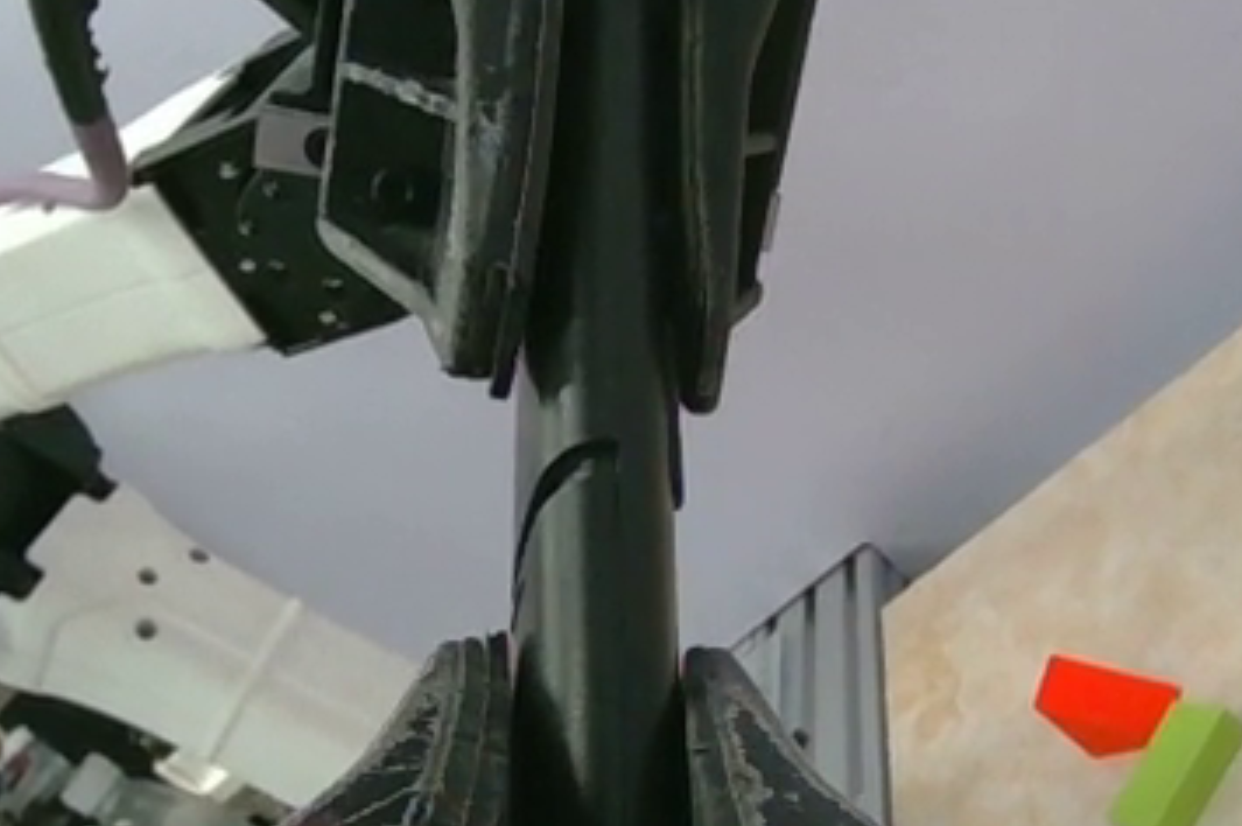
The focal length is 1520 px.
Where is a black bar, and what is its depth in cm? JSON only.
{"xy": [596, 747], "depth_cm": 12.5}
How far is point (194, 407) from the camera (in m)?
0.828
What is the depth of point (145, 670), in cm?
51.4
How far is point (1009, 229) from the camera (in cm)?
73.4
